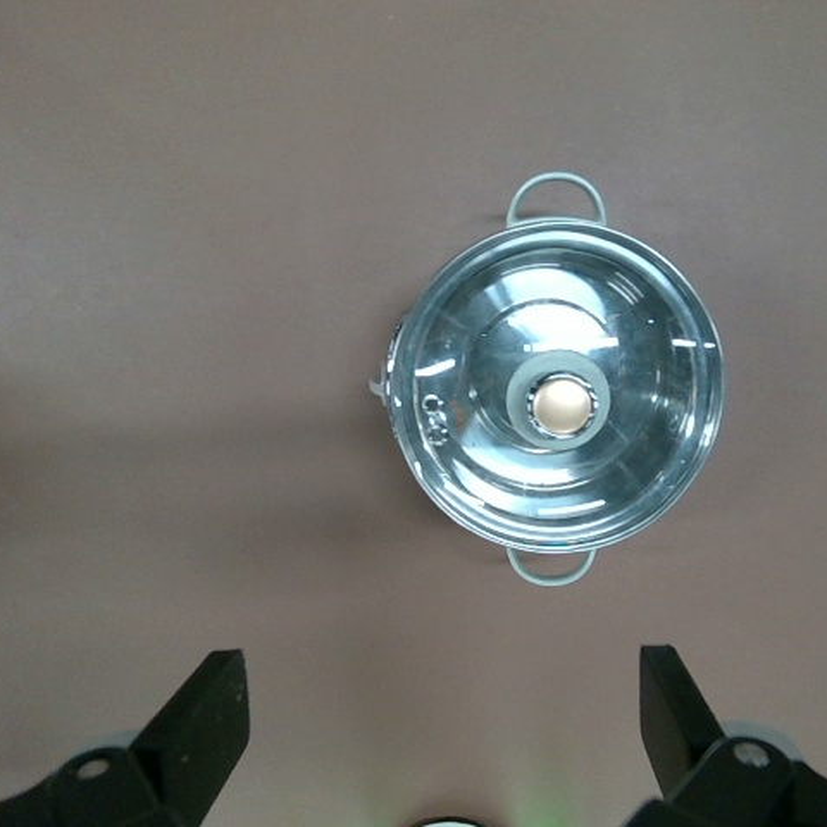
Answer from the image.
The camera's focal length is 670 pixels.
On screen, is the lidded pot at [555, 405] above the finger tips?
Yes.
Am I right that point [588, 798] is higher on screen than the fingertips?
No.
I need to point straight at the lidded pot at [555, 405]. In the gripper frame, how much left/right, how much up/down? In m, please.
Right: 0.057 metres and up: 0.035 metres.
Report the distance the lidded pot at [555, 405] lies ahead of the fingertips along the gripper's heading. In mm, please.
276 millimetres.
